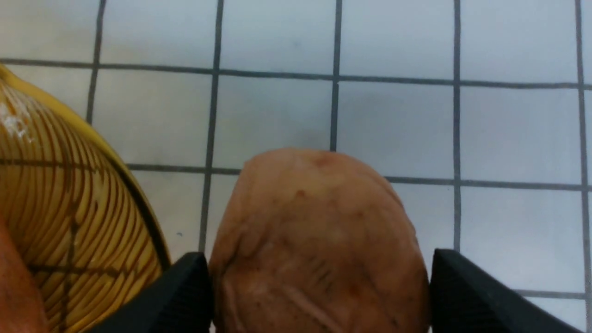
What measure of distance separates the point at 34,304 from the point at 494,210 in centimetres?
16.7

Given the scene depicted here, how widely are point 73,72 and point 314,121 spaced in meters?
0.094

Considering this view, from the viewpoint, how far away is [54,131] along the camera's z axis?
151 mm

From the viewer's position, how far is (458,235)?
0.155 meters

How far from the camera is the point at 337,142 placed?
0.159 meters

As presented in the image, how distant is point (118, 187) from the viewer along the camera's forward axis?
0.483 feet

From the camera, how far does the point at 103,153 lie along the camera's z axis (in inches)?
5.90

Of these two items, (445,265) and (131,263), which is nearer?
(445,265)

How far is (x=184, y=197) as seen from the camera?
155 millimetres

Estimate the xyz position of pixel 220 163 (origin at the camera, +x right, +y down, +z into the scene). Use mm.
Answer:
(-32, -4, 157)

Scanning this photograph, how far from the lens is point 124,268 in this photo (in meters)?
0.147

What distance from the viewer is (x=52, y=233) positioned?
150 millimetres

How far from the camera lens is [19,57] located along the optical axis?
0.534 ft

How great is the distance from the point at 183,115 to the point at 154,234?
0.046 metres

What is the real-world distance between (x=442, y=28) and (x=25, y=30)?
0.163 meters

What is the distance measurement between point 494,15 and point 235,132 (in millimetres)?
112

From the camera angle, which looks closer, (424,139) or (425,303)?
(425,303)

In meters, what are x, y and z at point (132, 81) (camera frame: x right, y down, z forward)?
(-0.066, -0.035, 0.162)

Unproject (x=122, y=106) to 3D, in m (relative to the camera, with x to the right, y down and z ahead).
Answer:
(-0.069, -0.026, 0.160)

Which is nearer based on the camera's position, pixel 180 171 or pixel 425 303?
pixel 425 303

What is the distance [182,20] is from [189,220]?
0.078 meters
